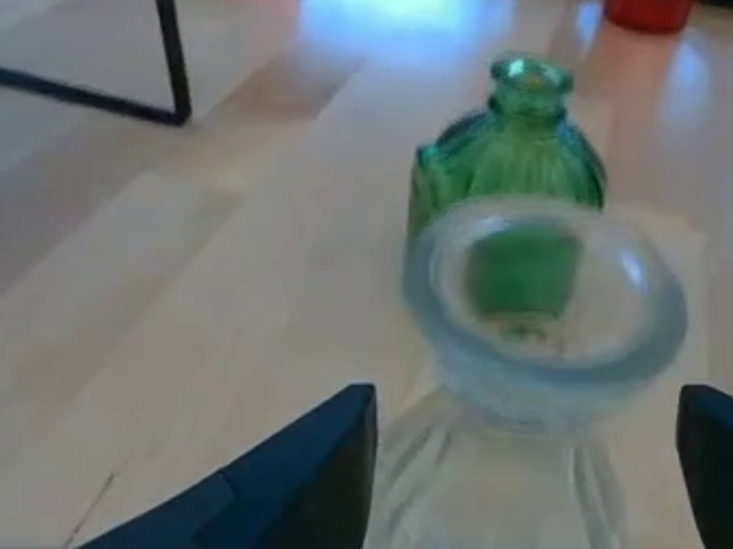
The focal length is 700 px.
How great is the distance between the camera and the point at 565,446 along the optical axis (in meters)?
0.200

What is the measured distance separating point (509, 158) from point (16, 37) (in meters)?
0.304

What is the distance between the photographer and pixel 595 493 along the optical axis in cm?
18.8

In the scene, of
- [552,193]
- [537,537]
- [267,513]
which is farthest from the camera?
[552,193]

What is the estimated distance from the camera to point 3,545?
17.9 cm

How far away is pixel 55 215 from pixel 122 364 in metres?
0.086

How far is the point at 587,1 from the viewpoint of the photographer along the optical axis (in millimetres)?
490

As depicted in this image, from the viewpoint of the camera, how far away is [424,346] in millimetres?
231

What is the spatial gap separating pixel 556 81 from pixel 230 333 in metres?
0.131

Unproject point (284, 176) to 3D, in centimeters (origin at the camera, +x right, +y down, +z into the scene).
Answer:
(-3.4, -4.2, 30.6)

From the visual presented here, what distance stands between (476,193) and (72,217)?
157mm

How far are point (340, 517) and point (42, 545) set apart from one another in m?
0.126

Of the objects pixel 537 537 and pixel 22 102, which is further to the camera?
pixel 22 102

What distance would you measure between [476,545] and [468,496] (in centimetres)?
1.5

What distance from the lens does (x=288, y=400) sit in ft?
0.700

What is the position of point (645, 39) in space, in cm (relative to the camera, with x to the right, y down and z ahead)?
(18.4, -15.5, 44.3)

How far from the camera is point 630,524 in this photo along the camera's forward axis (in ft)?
0.595

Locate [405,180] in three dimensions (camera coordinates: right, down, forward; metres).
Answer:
(0.018, -0.041, 0.306)

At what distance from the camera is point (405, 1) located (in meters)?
0.470

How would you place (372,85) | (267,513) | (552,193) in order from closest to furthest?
(267,513)
(552,193)
(372,85)

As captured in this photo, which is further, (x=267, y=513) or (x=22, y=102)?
(x=22, y=102)

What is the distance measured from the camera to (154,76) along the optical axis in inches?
14.59

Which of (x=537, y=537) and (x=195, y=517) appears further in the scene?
(x=537, y=537)
